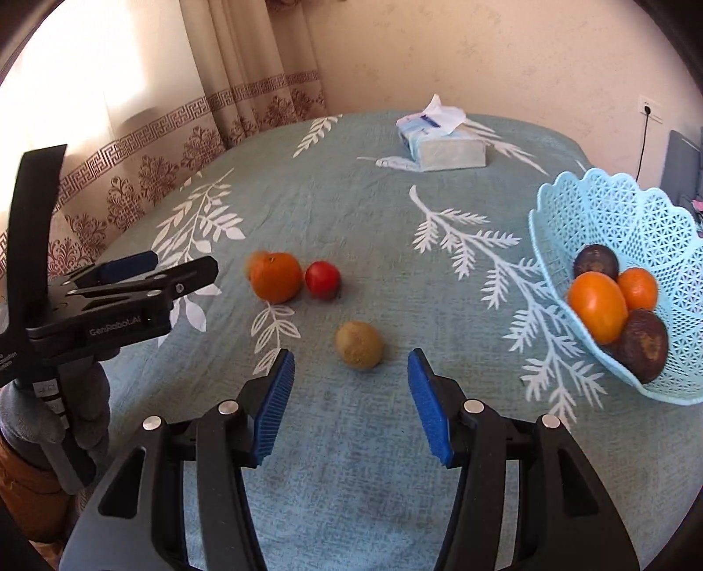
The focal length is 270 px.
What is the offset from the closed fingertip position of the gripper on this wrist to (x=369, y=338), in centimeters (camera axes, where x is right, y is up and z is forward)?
(1.1, 0.9, 1.6)

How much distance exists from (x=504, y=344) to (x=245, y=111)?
788mm

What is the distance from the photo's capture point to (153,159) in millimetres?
463

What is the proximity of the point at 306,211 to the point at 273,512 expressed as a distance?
0.898ft

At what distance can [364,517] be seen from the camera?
9.3 cm

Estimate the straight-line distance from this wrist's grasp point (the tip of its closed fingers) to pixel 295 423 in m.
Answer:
0.050

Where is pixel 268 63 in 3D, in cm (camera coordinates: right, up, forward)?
(-24.5, 69.4, 59.5)

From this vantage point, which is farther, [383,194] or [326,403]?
[383,194]

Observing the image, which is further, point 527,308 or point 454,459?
point 527,308

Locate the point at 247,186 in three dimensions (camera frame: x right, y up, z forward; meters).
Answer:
(-0.154, 0.155, 0.373)

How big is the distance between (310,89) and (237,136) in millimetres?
531

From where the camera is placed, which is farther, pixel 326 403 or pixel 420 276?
pixel 420 276

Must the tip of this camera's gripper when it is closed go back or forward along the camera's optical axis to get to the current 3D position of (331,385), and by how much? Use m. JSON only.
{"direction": "forward", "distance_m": 0.021}

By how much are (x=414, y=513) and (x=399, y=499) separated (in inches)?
0.43

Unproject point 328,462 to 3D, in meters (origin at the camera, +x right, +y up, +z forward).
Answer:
(-0.010, -0.090, 0.119)

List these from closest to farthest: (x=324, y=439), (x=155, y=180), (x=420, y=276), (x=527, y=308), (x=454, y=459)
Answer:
(x=454, y=459) < (x=324, y=439) < (x=527, y=308) < (x=420, y=276) < (x=155, y=180)

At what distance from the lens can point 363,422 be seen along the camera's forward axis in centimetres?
13.2

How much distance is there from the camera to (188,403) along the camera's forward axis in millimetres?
151

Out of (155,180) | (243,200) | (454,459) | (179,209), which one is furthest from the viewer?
(155,180)

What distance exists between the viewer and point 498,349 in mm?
142

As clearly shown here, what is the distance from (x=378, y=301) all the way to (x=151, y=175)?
62.0 centimetres

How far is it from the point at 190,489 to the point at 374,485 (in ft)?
0.363

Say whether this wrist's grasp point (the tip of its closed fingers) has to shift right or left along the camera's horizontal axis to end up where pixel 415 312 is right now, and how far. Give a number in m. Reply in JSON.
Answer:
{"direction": "right", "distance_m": 0.043}

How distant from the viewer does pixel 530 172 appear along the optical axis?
27.0 cm

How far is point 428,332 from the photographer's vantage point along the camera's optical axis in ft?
0.531

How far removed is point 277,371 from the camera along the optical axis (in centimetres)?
9.8

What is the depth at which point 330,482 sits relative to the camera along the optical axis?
11.1cm
